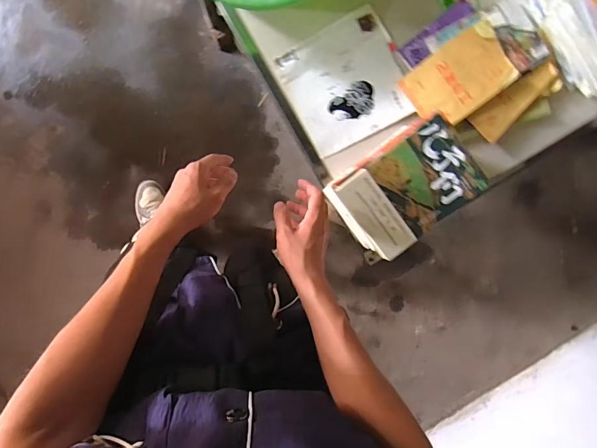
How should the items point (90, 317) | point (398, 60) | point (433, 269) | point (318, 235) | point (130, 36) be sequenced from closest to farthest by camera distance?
point (90, 317)
point (318, 235)
point (398, 60)
point (130, 36)
point (433, 269)

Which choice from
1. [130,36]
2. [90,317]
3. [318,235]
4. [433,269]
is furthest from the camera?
[433,269]

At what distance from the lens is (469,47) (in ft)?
2.206

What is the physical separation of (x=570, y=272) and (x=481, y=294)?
355 millimetres

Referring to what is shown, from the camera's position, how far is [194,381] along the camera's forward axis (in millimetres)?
365

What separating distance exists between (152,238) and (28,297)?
1.172m

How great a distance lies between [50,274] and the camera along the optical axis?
129.0cm

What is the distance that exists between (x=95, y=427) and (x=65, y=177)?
112.2 centimetres

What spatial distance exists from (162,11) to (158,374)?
46.76 inches

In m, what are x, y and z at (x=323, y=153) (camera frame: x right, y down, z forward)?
(0.048, -0.134, 0.721)

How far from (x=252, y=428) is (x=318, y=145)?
537mm

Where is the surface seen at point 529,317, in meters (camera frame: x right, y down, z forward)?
(0.867, 0.351, 1.429)

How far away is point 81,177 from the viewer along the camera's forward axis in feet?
4.085

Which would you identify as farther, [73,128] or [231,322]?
[73,128]

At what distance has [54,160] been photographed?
1.227 metres

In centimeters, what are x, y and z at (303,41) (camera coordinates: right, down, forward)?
(0.8, -33.1, 69.2)

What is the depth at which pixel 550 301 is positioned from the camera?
1431 millimetres

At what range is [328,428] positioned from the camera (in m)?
0.282

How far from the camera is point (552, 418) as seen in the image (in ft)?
3.934

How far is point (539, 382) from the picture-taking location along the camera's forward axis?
4.352 feet

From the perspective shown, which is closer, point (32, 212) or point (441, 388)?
point (32, 212)

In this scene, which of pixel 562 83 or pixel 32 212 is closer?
pixel 562 83

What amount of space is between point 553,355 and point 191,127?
1.531 m
